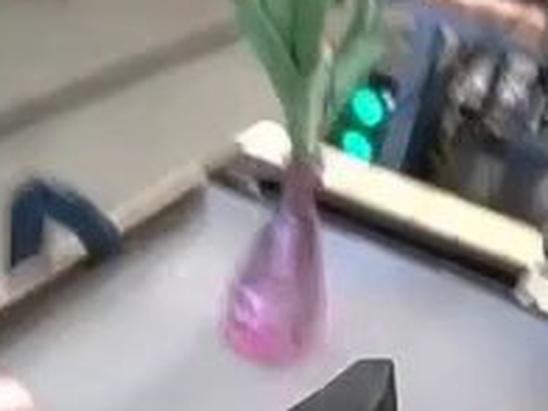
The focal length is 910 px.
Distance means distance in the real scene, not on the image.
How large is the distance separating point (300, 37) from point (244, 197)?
0.898 ft

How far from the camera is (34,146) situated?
8.898 ft

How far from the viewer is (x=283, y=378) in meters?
0.621

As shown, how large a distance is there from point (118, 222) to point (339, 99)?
23.3 centimetres

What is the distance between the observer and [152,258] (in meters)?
0.723

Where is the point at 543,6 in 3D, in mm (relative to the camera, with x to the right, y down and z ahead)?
(518, -385, 1701)

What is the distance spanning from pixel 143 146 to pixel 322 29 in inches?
91.48

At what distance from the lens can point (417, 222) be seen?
826 millimetres

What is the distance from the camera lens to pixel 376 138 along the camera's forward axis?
89.66 inches

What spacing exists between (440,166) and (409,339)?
5.859 ft

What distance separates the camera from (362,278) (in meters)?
0.737

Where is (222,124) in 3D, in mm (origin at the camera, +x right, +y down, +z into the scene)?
(-152, -260, 3051)

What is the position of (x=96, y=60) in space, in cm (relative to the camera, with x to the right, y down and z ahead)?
(-58.2, -49.2, 330.8)

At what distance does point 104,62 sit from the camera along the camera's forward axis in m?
3.325

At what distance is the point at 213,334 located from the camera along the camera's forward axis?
2.147 feet

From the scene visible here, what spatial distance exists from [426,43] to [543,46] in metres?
0.274

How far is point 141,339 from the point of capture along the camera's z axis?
63.7cm

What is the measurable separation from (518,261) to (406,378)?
0.677ft
